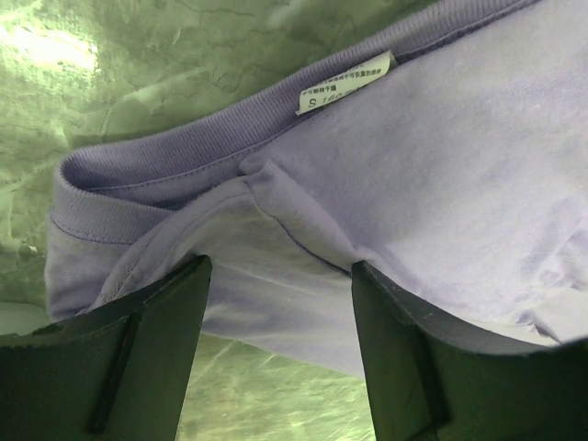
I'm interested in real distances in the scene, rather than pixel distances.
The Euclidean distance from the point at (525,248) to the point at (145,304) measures 18.2cm.
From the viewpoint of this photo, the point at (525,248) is 18.2cm away.
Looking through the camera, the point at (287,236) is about 13.8cm away.
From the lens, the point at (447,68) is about 11.1cm away.
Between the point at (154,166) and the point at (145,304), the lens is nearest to the point at (145,304).
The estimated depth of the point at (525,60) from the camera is 11.3cm.
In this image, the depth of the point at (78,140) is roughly 10.9cm.
